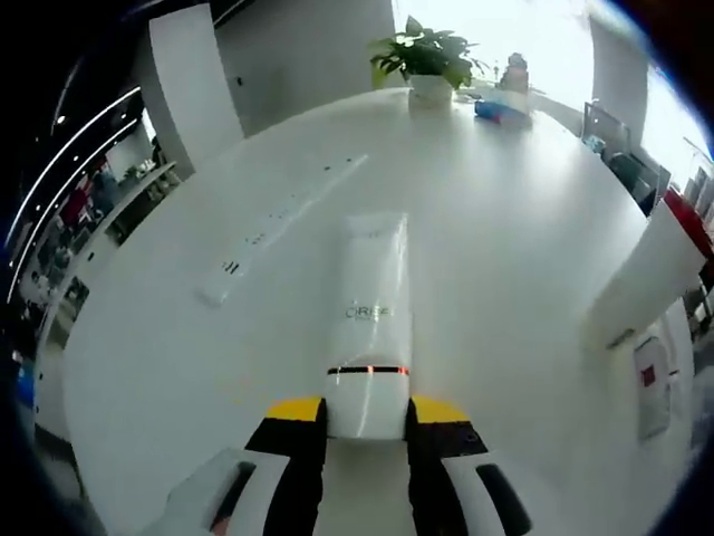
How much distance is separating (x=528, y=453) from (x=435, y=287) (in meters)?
0.129

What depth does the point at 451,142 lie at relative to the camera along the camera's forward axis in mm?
341

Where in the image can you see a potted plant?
(427,61)

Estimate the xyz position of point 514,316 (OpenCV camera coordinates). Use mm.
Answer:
(101, 17, 139)

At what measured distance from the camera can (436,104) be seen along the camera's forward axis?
56.7 centimetres

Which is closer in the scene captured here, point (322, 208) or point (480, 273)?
point (480, 273)

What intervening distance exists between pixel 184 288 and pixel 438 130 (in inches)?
20.65

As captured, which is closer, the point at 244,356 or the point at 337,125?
the point at 244,356

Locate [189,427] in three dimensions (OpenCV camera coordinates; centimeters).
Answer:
(-13.2, 10.1, 11.5)

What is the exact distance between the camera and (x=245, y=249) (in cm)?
21.9

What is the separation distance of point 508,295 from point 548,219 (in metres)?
0.136

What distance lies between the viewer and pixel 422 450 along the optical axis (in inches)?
2.50

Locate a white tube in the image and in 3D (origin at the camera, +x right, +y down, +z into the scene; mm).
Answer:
(369, 324), at (1, 16, 116)

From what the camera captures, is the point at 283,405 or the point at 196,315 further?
the point at 196,315

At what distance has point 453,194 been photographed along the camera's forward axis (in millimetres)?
232

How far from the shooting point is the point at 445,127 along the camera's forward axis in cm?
41.0

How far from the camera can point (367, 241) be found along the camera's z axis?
14.8 centimetres

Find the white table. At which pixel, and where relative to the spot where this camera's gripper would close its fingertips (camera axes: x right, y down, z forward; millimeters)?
(526, 247), offset (144, -90, 51)

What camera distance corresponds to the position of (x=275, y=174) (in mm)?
333

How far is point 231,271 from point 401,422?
19.9 cm

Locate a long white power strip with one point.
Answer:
(271,228)
